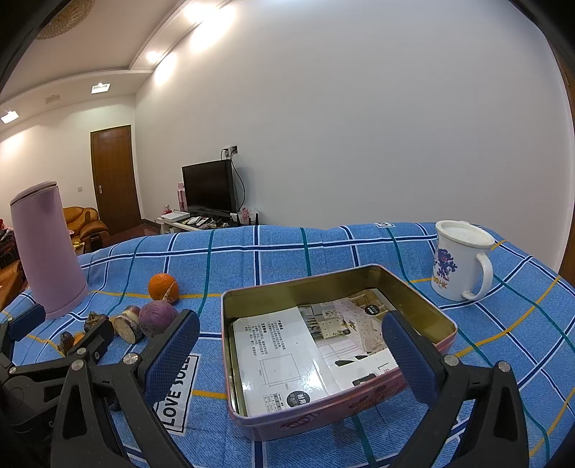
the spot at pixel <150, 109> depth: 2.54 meters
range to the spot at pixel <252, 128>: 1.54 meters
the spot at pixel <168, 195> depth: 2.75 meters
